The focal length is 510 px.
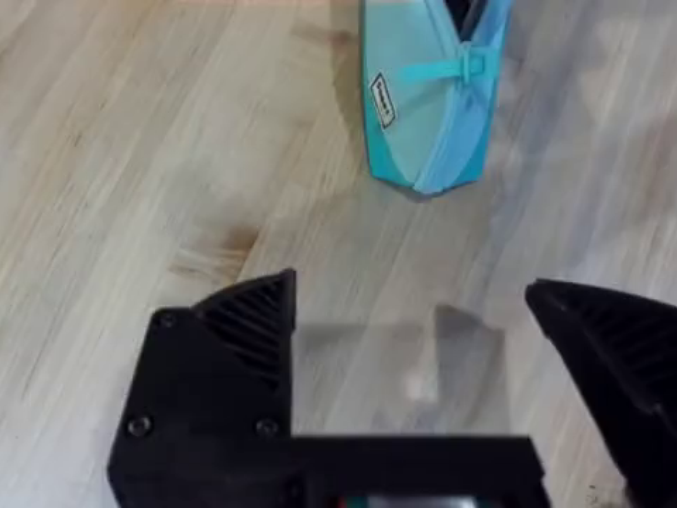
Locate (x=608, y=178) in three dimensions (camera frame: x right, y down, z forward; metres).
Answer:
(0.190, -0.053, 0.381)

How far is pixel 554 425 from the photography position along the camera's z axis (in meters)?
0.338

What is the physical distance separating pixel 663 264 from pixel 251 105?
307 millimetres

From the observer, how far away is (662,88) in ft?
1.319

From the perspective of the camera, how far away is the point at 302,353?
1.098ft

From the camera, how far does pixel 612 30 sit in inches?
16.16

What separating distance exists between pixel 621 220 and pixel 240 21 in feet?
1.021

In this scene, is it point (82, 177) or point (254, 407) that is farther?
point (82, 177)

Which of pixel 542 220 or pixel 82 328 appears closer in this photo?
pixel 82 328

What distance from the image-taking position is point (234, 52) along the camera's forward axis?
15.01 inches

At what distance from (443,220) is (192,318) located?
0.243 m

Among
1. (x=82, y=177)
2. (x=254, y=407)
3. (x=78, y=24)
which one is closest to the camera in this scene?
(x=254, y=407)

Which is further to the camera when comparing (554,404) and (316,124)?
(316,124)

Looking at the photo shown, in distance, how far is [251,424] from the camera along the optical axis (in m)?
0.123

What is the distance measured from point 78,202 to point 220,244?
0.105 m

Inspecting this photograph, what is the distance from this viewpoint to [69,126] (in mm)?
358

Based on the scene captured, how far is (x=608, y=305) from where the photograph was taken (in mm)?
188

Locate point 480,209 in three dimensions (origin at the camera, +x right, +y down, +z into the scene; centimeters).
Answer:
(9.8, -3.1, 36.8)

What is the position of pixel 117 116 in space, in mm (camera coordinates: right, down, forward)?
(-160, -100, 363)

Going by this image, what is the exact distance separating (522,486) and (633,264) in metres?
0.309

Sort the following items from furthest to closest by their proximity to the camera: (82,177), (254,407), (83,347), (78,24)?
(78,24), (82,177), (83,347), (254,407)

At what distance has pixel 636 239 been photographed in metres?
0.372

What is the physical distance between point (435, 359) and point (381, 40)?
210 millimetres
